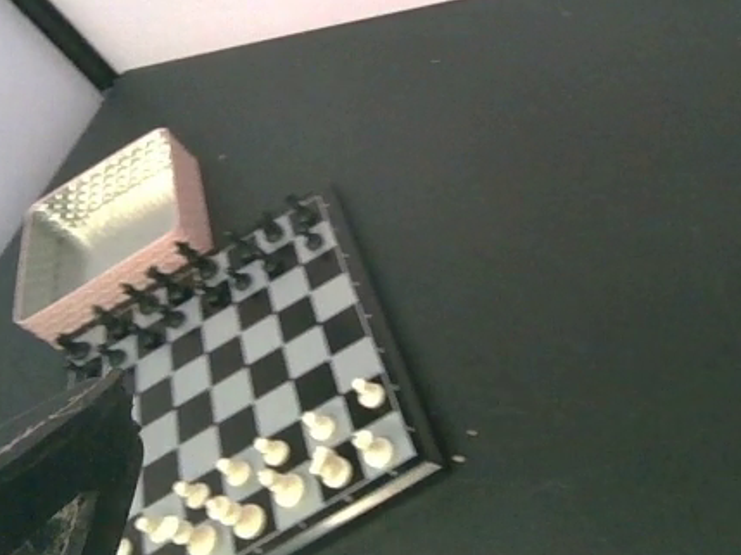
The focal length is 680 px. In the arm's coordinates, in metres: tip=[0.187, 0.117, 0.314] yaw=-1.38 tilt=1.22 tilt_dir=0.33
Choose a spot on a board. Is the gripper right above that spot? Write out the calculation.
Board: pixel (273, 350)
Spot straight below the gripper: below the picture
Gap right in the picture: about -0.249 m
Gap up in the picture: about 0.206 m
Picture right, in the arm's axes = (cos(yaw), sin(yaw)) = (cos(-1.38), sin(-1.38)) = (0.190, -0.982)
Picture up, in the arm's axes = (-sin(yaw), cos(yaw)) = (0.982, 0.190)
Move = gap right * picture right + gap up * picture up = -0.249 * (0.190, -0.982) + 0.206 * (0.982, 0.190) = (0.155, 0.284) m
Target = tip + move = (0.187, 0.117) + (0.155, 0.284) = (0.342, 0.401) m
Length of the move = sqrt(0.155^2 + 0.284^2) = 0.324 m
Lined up (within 0.02 m)? 0.324 >= 0.02, so no
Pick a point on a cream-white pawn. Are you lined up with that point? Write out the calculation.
Cream-white pawn: pixel (377, 448)
Spot straight below the gripper: below the picture
Gap right in the picture: about -0.156 m
Gap up in the picture: about 0.120 m
Picture right, in the arm's axes = (cos(yaw), sin(yaw)) = (cos(-1.38), sin(-1.38)) = (0.190, -0.982)
Picture up, in the arm's axes = (-sin(yaw), cos(yaw)) = (0.982, 0.190)
Move = gap right * picture right + gap up * picture up = -0.156 * (0.190, -0.982) + 0.120 * (0.982, 0.190) = (0.088, 0.176) m
Target = tip + move = (0.187, 0.117) + (0.088, 0.176) = (0.275, 0.293) m
Length of the move = sqrt(0.088^2 + 0.176^2) = 0.197 m
Lined up (within 0.02 m)? 0.197 >= 0.02, so no
